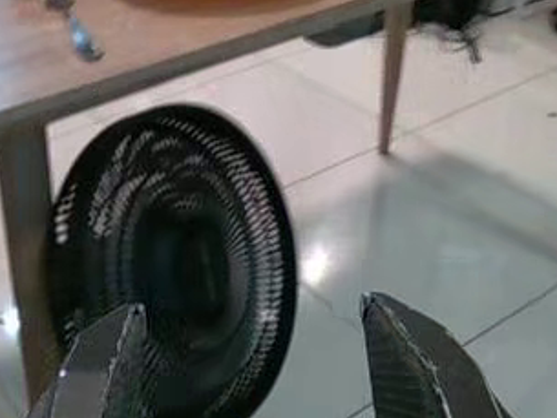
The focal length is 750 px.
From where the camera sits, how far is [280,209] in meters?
0.73

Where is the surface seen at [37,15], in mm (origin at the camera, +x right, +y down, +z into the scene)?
(-178, -143, 538)

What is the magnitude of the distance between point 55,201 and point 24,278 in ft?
0.22

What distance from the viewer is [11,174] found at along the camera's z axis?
543 millimetres

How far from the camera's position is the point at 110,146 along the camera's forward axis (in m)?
0.60

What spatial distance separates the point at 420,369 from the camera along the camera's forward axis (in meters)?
0.09

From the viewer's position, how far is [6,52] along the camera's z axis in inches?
19.13

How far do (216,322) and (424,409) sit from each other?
1.902 feet

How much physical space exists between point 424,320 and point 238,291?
0.59 m

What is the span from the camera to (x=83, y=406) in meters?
0.08

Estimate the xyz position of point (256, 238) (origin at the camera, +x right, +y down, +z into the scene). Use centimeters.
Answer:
(-2.1, 2.7, 70.4)

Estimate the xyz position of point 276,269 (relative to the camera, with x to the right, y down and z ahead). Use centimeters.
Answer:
(-0.3, 5.9, 73.1)

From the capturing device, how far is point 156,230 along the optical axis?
0.63 metres

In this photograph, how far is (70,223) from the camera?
0.56 m

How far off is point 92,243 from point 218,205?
0.14m

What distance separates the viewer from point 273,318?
2.377 feet
